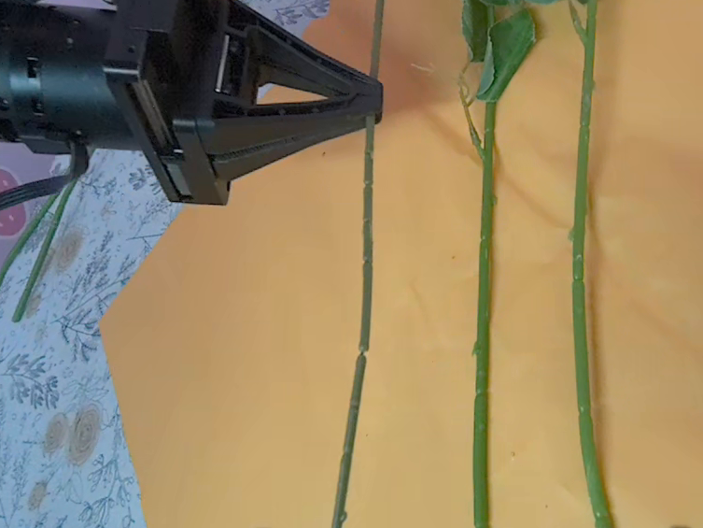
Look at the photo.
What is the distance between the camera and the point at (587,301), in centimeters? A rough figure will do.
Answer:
About 26 cm
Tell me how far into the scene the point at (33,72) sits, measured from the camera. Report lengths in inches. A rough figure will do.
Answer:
About 10 in
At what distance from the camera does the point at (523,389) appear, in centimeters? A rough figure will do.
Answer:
About 27 cm
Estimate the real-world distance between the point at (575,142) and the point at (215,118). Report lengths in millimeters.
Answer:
About 161 mm
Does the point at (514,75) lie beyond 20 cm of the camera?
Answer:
Yes
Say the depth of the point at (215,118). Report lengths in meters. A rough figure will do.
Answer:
About 0.25 m
